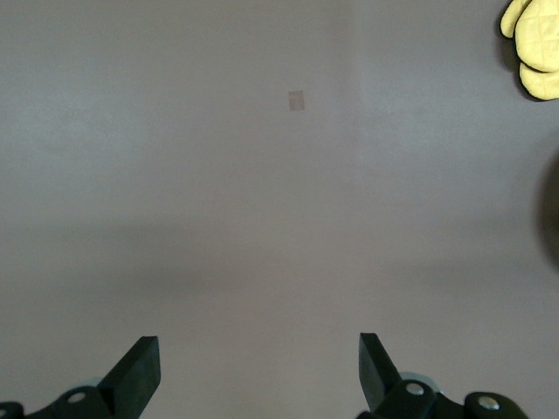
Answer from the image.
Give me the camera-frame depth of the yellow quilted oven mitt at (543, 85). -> about 51.5 cm
